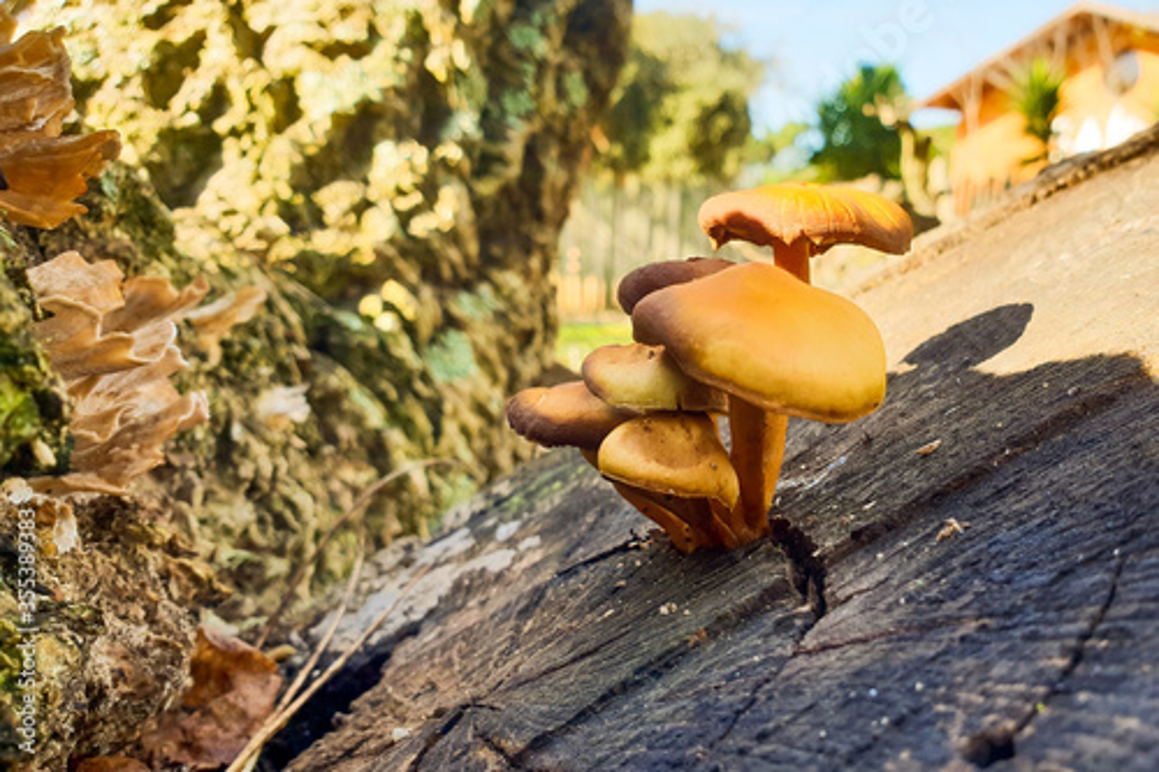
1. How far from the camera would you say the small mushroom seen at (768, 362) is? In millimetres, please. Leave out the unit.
176
